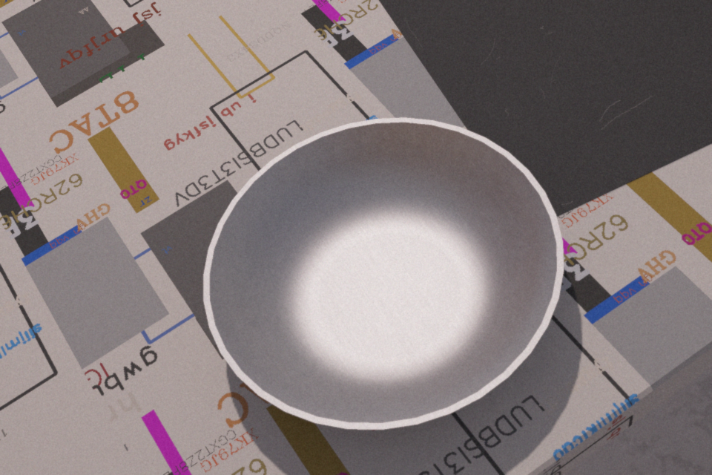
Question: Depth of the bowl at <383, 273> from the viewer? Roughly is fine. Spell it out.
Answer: Fifty-two centimetres.

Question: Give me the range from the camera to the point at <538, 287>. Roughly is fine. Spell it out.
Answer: Forty-eight centimetres.

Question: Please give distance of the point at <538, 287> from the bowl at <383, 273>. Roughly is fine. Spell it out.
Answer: Eight centimetres.

